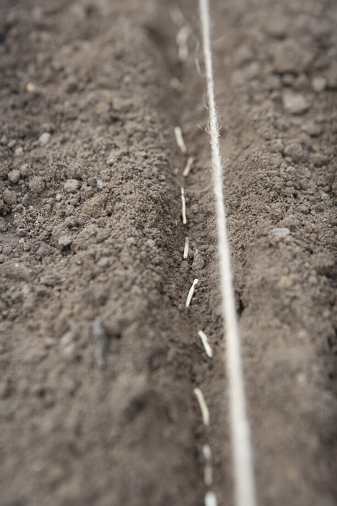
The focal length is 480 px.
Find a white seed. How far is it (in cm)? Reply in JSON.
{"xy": [202, 405], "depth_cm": 13.4}
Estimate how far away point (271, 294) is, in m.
0.140
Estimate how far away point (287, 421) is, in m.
0.122
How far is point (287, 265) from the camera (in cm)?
14.2
